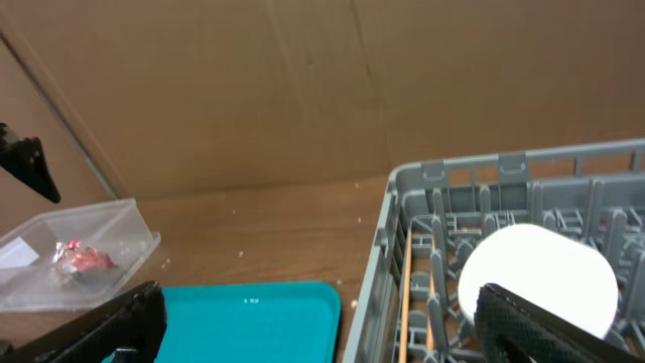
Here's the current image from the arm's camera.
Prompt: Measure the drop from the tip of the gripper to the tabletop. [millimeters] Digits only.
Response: 257

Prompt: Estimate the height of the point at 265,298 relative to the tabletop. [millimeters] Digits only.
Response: 0

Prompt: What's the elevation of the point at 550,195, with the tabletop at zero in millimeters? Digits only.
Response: 42

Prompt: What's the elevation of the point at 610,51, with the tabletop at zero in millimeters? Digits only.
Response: 153

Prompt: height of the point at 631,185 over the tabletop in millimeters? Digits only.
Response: 50

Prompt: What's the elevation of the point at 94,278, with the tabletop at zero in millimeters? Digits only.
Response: 48

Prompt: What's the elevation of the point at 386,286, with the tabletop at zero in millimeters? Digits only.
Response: 62

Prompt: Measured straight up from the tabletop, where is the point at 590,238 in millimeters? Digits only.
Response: 17

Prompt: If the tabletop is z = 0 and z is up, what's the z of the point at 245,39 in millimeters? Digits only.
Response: 309

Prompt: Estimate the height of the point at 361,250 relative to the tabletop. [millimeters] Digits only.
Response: 0

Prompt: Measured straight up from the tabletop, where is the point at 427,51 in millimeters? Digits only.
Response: 211

